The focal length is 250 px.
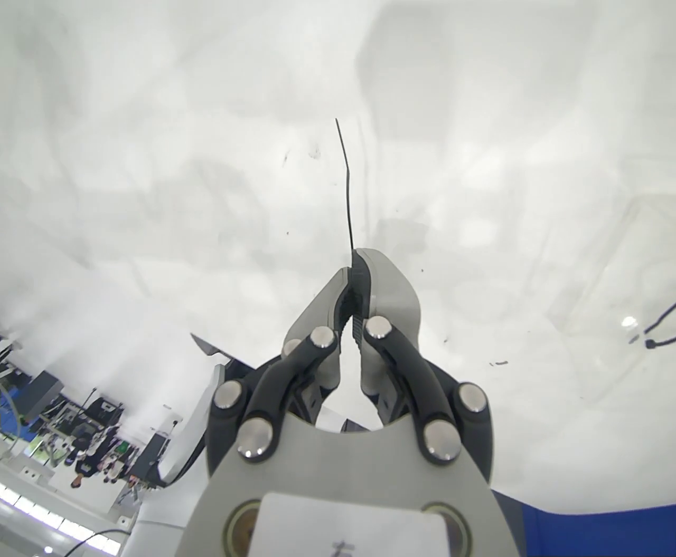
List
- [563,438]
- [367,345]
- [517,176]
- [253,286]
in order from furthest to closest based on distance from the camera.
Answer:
[563,438]
[253,286]
[517,176]
[367,345]

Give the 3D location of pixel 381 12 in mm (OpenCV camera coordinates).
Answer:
(12, -84, 80)

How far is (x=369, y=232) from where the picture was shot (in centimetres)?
13.3

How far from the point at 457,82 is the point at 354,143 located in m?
0.043

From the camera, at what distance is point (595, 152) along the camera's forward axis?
89 mm

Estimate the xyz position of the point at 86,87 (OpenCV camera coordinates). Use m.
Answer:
(-0.139, -0.096, 0.120)

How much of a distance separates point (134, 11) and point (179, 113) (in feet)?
0.139

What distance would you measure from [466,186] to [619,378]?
0.566ft

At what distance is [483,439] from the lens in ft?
0.194

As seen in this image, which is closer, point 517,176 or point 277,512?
point 277,512

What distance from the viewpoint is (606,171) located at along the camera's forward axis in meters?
0.091

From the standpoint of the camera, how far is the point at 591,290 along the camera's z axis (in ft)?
0.402

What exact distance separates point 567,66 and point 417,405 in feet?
0.374

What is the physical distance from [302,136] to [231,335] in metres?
0.197

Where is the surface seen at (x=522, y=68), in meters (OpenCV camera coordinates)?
(0.058, -0.065, 0.080)

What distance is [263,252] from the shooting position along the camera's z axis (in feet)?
0.525

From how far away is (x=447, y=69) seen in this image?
8.5cm

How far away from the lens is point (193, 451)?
1.234 feet

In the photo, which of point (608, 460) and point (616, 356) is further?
point (608, 460)

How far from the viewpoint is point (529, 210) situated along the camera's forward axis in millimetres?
107

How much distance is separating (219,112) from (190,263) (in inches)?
4.56

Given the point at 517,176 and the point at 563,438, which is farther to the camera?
the point at 563,438

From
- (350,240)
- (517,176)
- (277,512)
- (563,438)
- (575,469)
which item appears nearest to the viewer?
(277,512)
